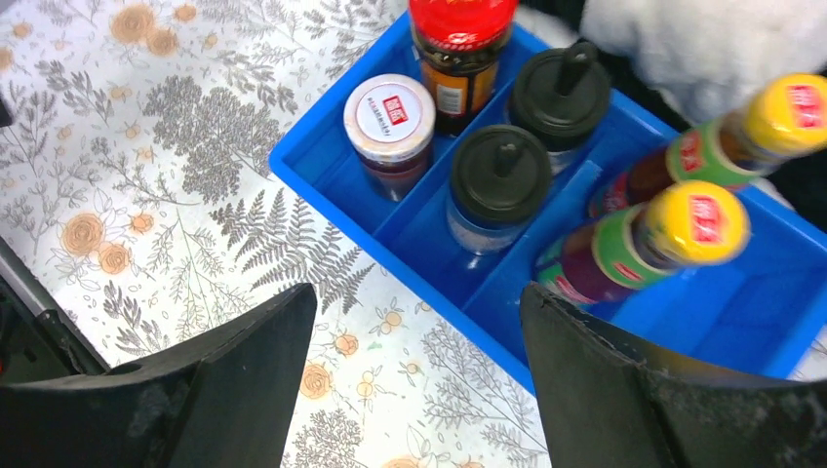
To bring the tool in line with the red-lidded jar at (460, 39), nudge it right.
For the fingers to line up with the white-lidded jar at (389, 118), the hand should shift 2 cm left.
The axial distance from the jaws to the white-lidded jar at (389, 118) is 16 cm.
